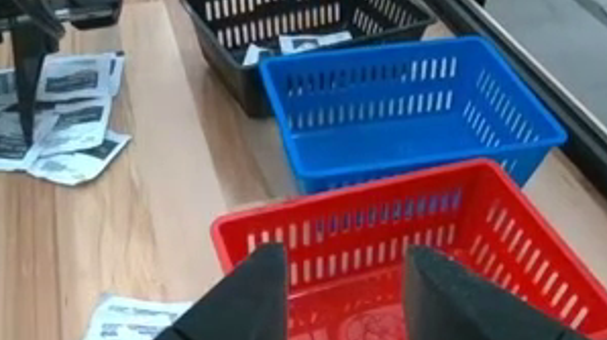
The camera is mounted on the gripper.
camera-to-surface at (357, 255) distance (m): 0.346
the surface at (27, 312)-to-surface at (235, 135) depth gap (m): 0.112
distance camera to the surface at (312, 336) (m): 0.325
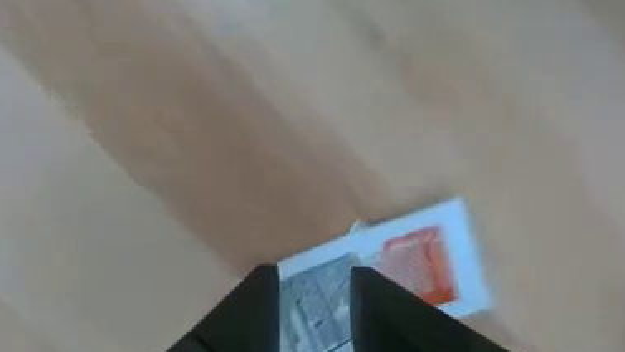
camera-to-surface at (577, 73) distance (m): 0.156
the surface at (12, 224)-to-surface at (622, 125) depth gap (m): 0.036
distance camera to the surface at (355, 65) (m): 0.142
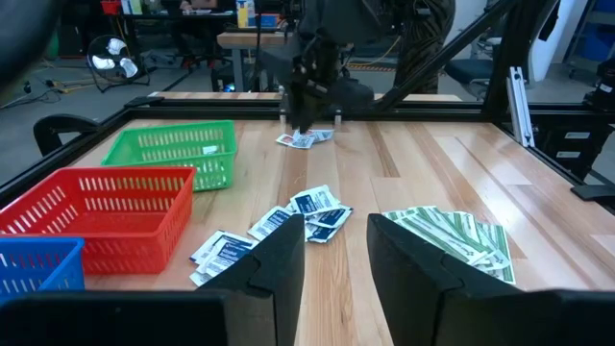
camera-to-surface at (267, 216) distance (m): 0.352
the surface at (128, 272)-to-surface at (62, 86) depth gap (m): 3.284
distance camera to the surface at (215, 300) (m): 0.035
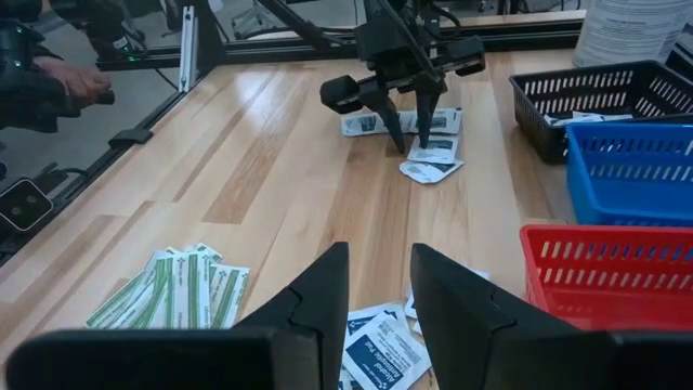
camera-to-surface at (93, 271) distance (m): 0.329
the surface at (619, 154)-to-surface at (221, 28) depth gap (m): 0.346
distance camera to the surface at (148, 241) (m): 0.349
